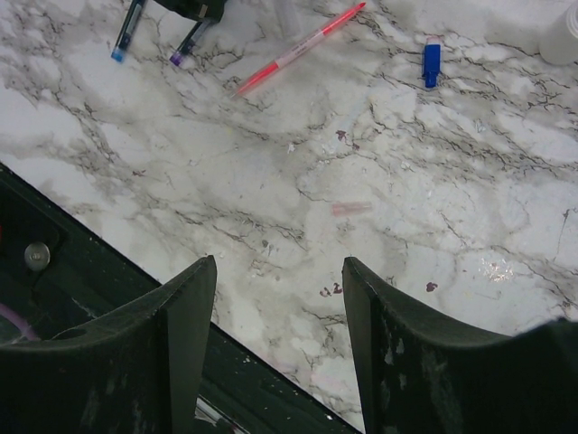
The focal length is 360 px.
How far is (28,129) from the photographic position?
0.37 metres

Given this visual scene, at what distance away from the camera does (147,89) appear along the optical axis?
34.7 centimetres

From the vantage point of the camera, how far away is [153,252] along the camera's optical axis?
34.3 centimetres

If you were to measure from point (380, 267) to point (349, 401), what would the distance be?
0.12 meters

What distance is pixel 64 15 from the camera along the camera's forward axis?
1.198 feet

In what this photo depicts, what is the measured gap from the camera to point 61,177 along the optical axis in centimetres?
36.2

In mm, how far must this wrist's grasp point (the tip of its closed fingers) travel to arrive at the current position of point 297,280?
173

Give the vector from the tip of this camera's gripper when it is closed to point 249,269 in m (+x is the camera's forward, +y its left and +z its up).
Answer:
(0.177, 0.033, -0.027)

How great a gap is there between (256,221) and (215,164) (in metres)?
0.07

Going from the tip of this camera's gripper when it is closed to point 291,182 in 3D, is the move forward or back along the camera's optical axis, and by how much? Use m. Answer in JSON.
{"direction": "forward", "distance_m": 0.172}

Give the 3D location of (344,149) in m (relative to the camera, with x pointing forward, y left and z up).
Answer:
(0.314, -0.047, 0.062)

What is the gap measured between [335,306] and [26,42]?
420 mm

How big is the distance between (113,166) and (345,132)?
23.1 centimetres

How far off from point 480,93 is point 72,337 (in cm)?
33.0

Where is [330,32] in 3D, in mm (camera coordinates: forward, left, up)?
(318, -35, 169)

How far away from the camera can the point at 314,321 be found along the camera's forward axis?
315 millimetres

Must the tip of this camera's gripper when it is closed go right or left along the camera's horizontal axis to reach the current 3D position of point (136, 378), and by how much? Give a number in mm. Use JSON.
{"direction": "left", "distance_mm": 27}

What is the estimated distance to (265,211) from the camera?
0.33 m

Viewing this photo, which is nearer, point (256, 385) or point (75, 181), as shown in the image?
point (256, 385)

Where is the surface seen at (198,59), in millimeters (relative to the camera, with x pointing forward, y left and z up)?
(339, 90, 154)

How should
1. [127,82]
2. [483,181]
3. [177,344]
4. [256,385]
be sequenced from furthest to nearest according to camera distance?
[127,82] → [256,385] → [483,181] → [177,344]

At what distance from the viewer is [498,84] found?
0.29 metres

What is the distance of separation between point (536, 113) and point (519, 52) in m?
0.05

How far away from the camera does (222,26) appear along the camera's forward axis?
336mm

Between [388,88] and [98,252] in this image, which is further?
[98,252]

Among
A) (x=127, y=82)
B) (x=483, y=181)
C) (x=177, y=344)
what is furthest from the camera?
(x=127, y=82)

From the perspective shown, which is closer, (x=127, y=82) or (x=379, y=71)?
(x=379, y=71)
